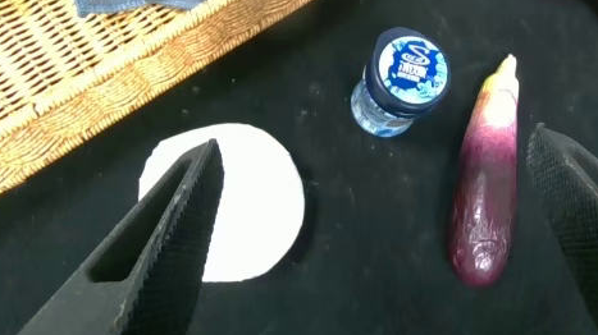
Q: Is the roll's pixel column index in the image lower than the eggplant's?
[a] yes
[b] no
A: [a]
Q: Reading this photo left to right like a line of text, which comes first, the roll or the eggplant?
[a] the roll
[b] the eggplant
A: [a]
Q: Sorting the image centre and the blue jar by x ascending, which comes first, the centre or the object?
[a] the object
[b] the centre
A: [b]
